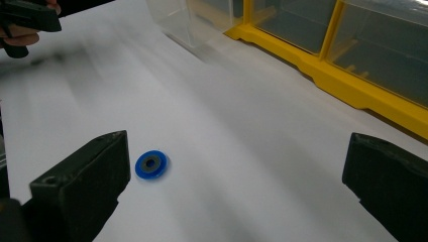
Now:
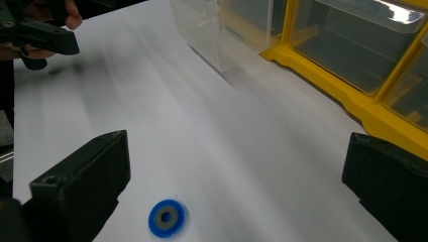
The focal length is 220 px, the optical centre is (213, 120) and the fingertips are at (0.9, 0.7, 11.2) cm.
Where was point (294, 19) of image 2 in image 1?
[252, 0]
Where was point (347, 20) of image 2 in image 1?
out of view
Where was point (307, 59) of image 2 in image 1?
[266, 34]
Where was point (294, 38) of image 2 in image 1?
[254, 18]
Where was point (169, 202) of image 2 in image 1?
[153, 152]
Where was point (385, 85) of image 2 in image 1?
[324, 44]
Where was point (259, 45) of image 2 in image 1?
[225, 25]
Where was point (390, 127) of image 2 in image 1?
[333, 78]
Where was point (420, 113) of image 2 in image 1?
[355, 65]
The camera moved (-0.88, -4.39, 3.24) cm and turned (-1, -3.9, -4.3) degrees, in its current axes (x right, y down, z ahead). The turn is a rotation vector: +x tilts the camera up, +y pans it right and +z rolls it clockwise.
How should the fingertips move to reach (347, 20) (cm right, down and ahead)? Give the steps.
Same point in image 1: out of view, so can't triangulate
Depth by eye ≈ 18.9 cm
Right of the camera = (x − centre x) × depth / focal length = (347 − 213) × 18.9 / 220 = 11.5 cm
Down from the camera = (y − centre y) × depth / focal length = (20 − 120) × 18.9 / 220 = -8.6 cm
Offset = (right, down, depth) − fingertips = (11.5, -8.6, 18.9) − (0.9, 0.7, 11.2) = (10.6, -9.3, 7.7) cm
Between the fingers? no
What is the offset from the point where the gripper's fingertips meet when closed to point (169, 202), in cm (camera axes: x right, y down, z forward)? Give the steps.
Same point in image 1: (153, 152)
Lens distortion: small
With the camera's turn undone = (153, 152) rotated by (1, 3.9, 4.3) degrees = (167, 144)
Shift in y = 144 − 202 = -58 px
Pixels from centre = 144 − 120 = 24 px
Depth = (focal length × move down − pixels from centre × move ahead) / shift = (220 × (-4.39) − 24 × 3.24) / (-58) = (-965.8 − 77.76) / (-58) = -1043.56 / (-58) = 18.0 cm
Right of the camera = (x − centre x) × depth / focal length = (169 − 213) × 18.0 / 220 = -3.6 cm
Down from the camera = (y − centre y) × depth / focal length = (202 − 120) × 18.0 / 220 = 6.7 cm
Offset = (right, down, depth) − fingertips = (-3.6, 6.7, 18.0) − (0.9, 0.7, 11.2) = (-4.5, 6.0, 6.8) cm
Between the fingers? no
